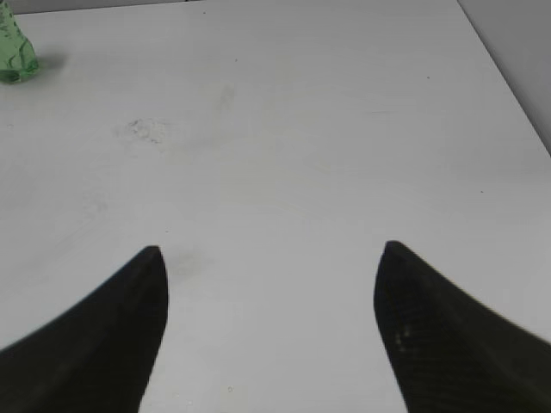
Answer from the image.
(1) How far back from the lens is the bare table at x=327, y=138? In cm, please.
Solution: approximately 44.8 cm
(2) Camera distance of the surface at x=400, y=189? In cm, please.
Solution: approximately 40.5 cm
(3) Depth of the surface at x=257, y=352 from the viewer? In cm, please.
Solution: approximately 31.8 cm
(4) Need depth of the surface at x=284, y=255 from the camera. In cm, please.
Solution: approximately 36.7 cm
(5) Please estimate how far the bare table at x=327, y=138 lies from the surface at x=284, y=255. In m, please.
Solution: approximately 0.145 m
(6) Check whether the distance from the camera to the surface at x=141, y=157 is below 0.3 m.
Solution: no
